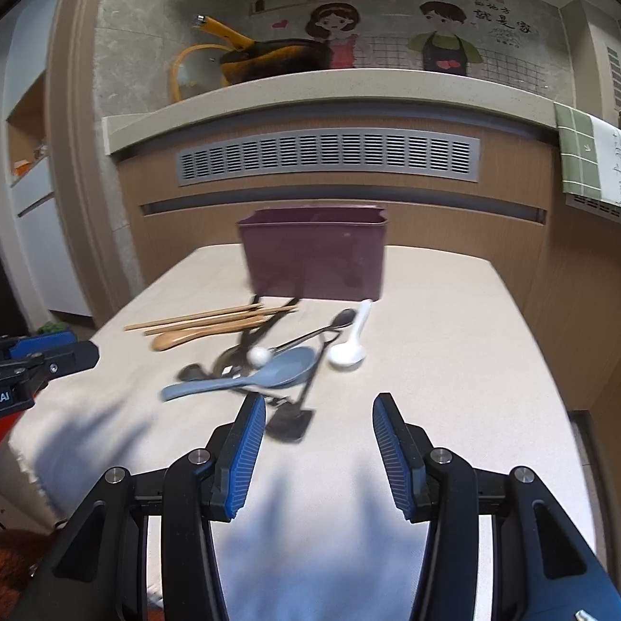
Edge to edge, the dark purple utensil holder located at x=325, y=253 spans 0.172 m.
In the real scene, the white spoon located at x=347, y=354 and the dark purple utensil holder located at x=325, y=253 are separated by 0.127 m, point to point.
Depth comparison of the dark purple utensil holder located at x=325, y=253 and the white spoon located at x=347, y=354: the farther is the dark purple utensil holder.
